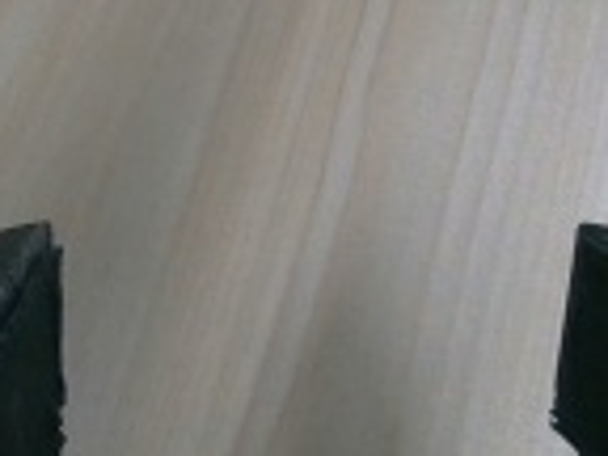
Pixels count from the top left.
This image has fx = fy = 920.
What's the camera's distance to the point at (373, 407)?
It's about 158 mm away.
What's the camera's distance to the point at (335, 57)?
It's about 177 mm away.
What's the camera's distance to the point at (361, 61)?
It's about 177 mm away.
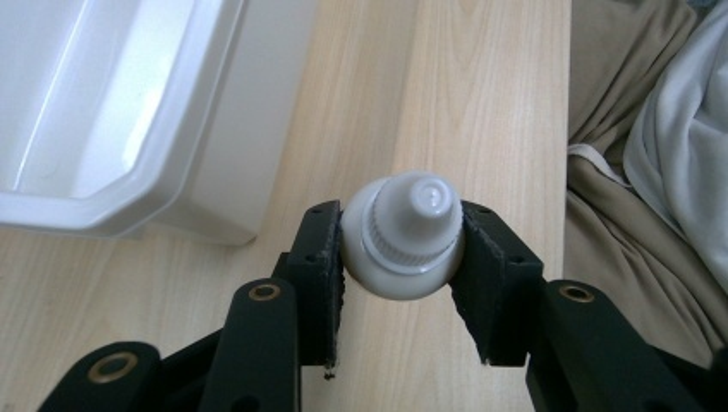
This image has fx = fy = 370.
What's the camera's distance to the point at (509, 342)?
It's about 77 mm away.
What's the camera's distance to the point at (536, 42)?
It's about 248 mm away.
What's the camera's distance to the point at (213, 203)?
It's about 148 mm away.
